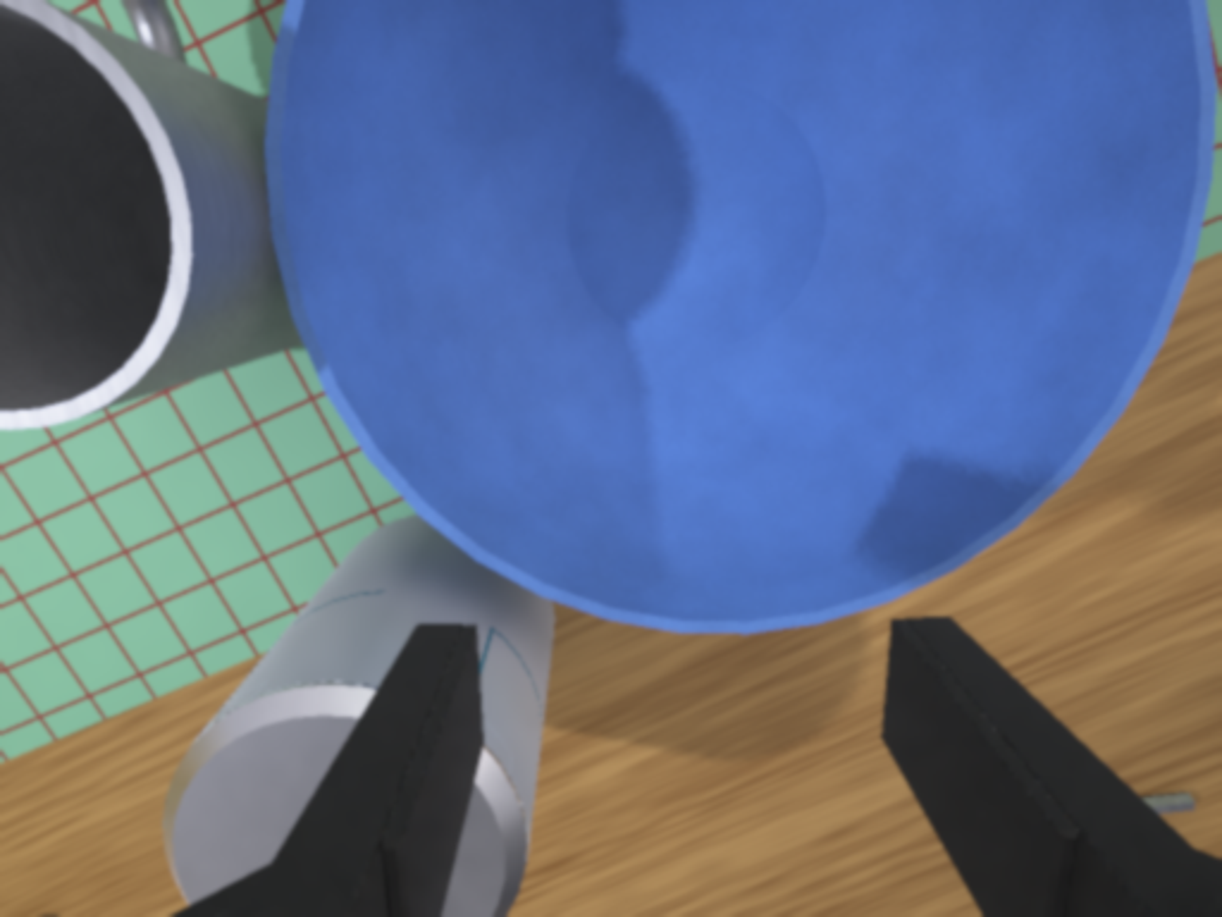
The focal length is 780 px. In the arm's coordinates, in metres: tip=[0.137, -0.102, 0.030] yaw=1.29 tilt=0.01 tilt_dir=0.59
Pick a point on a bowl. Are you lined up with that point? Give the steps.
Bowl: pixel (733, 275)
Where the gripper would land: (639, 458)
Offset right in the picture ~ 0.029 m
Offset up in the picture ~ 0.050 m
Picture right, in the arm's axes = (cos(yaw), sin(yaw)) = (cos(1.29), sin(1.29)) = (0.277, 0.961)
Picture up, in the arm's axes = (-sin(yaw), cos(yaw)) = (-0.961, 0.277)
Move = offset right * picture right + offset up * picture up = 0.029 * (0.277, 0.961) + 0.050 * (-0.961, 0.277) = (-0.040, 0.042) m
Target = tip + move = (0.137, -0.102) + (-0.040, 0.042) = (0.097, -0.060) m
Length of the move = sqrt((-0.040)**2 + 0.042**2) = 0.058 m
Lined up (within 0.02 m)? 0.058 >= 0.02, so no
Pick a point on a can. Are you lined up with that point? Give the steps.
Can: pixel (328, 691)
Where the gripper would land: (639, 458)
Offset right in the picture ~ -0.064 m
Offset up in the picture ~ -0.023 m
Picture right, in the arm's axes = (cos(yaw), sin(yaw)) = (cos(1.29), sin(1.29)) = (0.277, 0.961)
Picture up, in the arm's axes = (-sin(yaw), cos(yaw)) = (-0.961, 0.277)
Move = offset right * picture right + offset up * picture up = -0.064 * (0.277, 0.961) + (-0.023) * (-0.961, 0.277) = (0.004, -0.068) m
Target = tip + move = (0.137, -0.102) + (0.004, -0.068) = (0.141, -0.170) m
Length of the move = sqrt(0.004**2 + (-0.068)**2) = 0.068 m
Lined up (within 0.02 m)? 0.068 >= 0.02, so no
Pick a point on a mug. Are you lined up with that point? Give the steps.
Mug: pixel (118, 218)
Where the gripper would land: (639, 458)
Offset right in the picture ~ -0.144 m
Offset up in the picture ~ 0.068 m
Picture right, in the arm's axes = (cos(yaw), sin(yaw)) = (cos(1.29), sin(1.29)) = (0.277, 0.961)
Picture up, in the arm's axes = (-sin(yaw), cos(yaw)) = (-0.961, 0.277)
Move = offset right * picture right + offset up * picture up = -0.144 * (0.277, 0.961) + 0.068 * (-0.961, 0.277) = (-0.105, -0.120) m
Target = tip + move = (0.137, -0.102) + (-0.105, -0.120) = (0.032, -0.222) m
Length of the move = sqrt((-0.105)**2 + (-0.120)**2) = 0.159 m
Lined up (within 0.02 m)? 0.159 >= 0.02, so no
